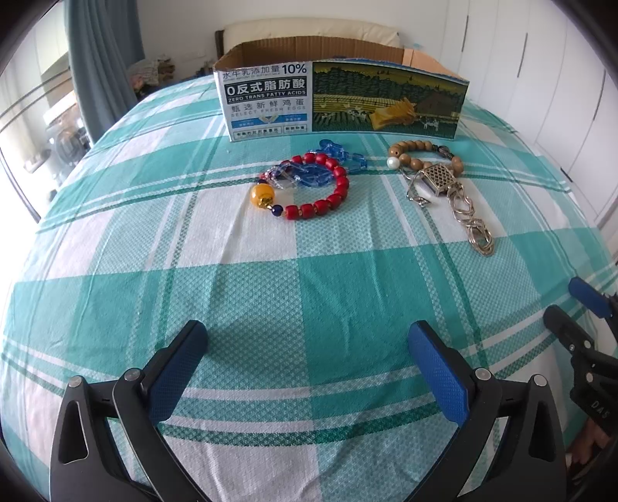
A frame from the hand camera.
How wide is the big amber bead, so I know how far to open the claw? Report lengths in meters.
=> Maybe 0.016 metres.
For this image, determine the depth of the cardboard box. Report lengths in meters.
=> The cardboard box sits about 0.178 metres away.
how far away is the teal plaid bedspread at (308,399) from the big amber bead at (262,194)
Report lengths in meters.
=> ~0.124 metres
